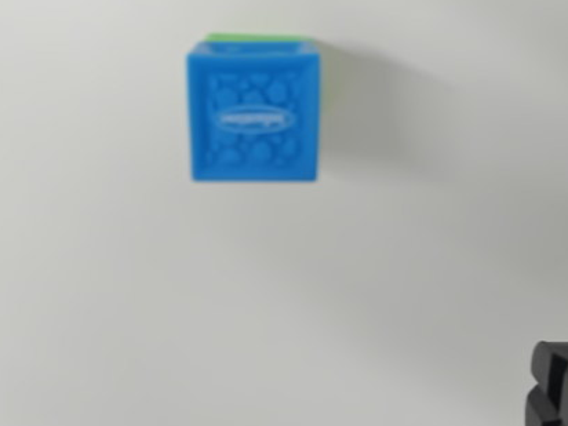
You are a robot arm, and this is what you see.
farther from viewpoint the point at x=259, y=359 vs the point at x=130, y=101: the point at x=259, y=359
farther from viewpoint the point at x=257, y=156 vs the point at x=188, y=210: the point at x=188, y=210
farther from viewpoint the point at x=135, y=164 vs the point at x=461, y=412: the point at x=461, y=412
depth to the point at x=550, y=269: 42 cm
the point at x=259, y=359 distance from the point at x=257, y=156: 19 cm
